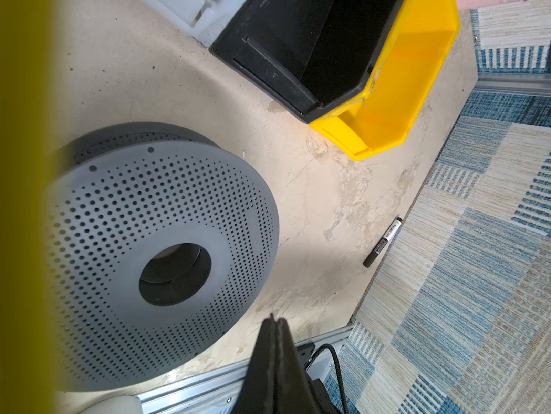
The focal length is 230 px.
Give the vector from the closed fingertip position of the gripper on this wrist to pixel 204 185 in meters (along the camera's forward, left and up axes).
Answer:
(0.071, 0.051, 0.063)

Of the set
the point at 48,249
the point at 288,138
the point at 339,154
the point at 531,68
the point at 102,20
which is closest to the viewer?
the point at 48,249

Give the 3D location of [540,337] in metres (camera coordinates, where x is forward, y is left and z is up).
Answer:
(0.474, -0.535, -0.244)

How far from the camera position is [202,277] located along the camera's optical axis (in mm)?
210

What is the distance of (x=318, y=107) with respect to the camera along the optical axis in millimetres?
227

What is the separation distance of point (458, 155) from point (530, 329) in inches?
15.46

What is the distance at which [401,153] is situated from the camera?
47.8 cm

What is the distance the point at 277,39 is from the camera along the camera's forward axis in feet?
0.727

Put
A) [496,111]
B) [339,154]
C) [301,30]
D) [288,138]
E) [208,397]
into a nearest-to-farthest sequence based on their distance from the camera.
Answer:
[301,30], [288,138], [339,154], [208,397], [496,111]

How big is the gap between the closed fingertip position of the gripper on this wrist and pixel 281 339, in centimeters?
1.6

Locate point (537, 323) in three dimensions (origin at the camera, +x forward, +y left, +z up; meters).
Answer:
(0.479, -0.535, -0.220)

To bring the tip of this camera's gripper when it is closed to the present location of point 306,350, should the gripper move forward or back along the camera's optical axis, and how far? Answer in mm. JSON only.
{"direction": "back", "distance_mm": 19}

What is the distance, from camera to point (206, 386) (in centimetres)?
38.3

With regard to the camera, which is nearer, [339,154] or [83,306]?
[83,306]

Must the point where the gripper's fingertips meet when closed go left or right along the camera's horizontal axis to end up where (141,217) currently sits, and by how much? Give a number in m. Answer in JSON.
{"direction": "left", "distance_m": 0.086}

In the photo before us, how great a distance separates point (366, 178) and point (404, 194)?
0.202m

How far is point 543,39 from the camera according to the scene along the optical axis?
0.450m

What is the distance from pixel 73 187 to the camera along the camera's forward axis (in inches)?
4.82

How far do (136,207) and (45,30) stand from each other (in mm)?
114

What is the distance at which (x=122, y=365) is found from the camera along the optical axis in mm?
186

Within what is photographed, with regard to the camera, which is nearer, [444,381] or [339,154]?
[339,154]

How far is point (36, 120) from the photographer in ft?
0.492

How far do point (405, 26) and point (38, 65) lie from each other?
37.3 cm

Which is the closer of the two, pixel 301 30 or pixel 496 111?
pixel 301 30

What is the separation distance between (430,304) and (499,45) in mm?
585

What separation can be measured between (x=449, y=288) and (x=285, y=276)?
471mm

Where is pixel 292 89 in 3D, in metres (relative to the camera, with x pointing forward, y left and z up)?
(0.208, -0.015, 0.101)
